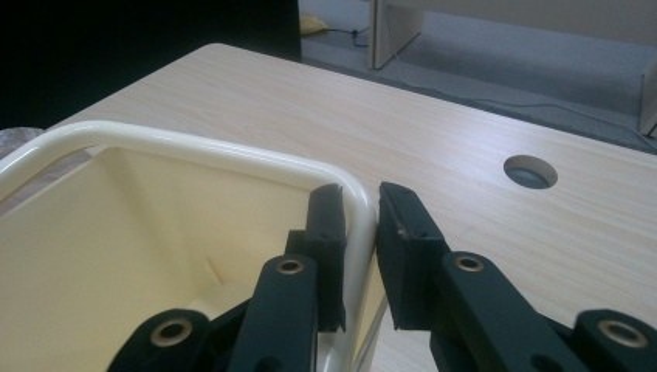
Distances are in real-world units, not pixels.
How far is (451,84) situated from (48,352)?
179.1cm

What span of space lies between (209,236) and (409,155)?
235mm

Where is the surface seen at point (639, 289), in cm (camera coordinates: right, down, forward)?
(23.1, 7.6, 24.9)

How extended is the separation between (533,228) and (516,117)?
1.406 meters

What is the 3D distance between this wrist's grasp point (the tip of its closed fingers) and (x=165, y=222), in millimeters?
138

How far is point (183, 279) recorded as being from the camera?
0.232 metres

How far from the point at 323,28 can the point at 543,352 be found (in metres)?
2.316

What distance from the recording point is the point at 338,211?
0.086m

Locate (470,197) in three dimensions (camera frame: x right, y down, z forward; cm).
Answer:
(13.5, 1.1, 31.9)

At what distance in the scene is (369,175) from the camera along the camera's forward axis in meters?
0.345

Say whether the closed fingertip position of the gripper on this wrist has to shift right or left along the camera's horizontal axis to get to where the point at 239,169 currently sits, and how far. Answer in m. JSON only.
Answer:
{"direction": "left", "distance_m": 0.045}

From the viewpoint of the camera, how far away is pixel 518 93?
1597 millimetres

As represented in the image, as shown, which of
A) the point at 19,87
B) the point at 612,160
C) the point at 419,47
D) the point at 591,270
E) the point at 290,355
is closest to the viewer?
the point at 290,355

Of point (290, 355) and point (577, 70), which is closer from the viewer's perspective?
point (290, 355)

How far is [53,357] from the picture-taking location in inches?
6.80

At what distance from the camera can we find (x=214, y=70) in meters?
0.523

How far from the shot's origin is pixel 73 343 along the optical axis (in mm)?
179

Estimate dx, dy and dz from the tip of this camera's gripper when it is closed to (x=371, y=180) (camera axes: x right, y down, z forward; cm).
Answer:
(3.5, -1.2, 22.8)

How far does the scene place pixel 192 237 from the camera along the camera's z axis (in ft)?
0.676

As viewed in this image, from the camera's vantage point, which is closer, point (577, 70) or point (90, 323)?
point (90, 323)

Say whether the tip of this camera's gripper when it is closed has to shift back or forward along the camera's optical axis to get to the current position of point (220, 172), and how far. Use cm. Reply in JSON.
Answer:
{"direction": "forward", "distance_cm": 5.0}

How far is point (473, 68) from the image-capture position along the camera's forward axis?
5.801 ft

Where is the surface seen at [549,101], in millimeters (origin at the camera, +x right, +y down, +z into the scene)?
(1023, -392, 1547)

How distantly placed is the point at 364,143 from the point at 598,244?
0.760ft

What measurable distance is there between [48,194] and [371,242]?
0.161m

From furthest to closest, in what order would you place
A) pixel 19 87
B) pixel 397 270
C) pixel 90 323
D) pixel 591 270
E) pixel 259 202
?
1. pixel 19 87
2. pixel 591 270
3. pixel 90 323
4. pixel 259 202
5. pixel 397 270
